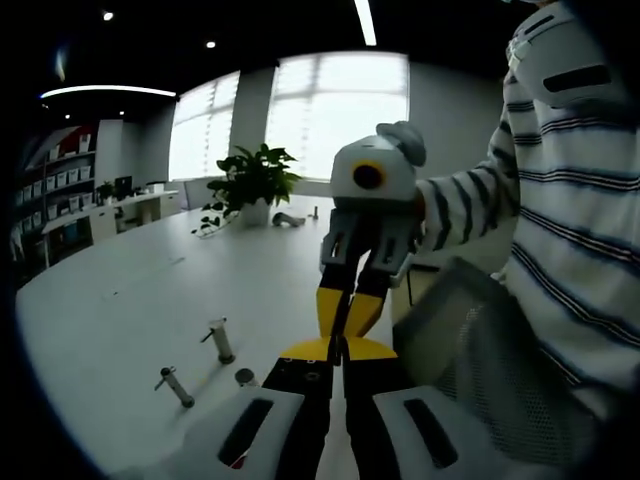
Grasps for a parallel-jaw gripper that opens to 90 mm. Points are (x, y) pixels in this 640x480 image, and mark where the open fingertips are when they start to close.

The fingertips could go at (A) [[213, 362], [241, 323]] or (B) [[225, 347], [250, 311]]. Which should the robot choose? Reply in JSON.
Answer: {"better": "A", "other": "slips"}

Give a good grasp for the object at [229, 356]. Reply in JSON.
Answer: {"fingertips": [[201, 349], [236, 331]]}

